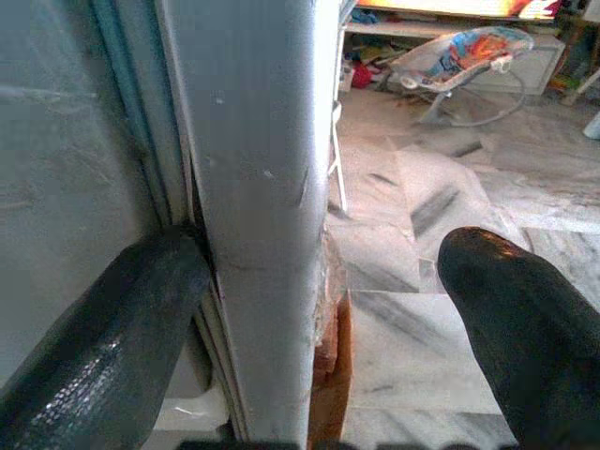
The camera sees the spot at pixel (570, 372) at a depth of 6.0 cm.
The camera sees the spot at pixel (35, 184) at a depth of 7.9 cm.
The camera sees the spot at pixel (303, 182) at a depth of 8.2 cm.
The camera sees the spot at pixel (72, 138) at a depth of 7.4 cm.
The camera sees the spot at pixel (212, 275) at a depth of 10.3 cm.
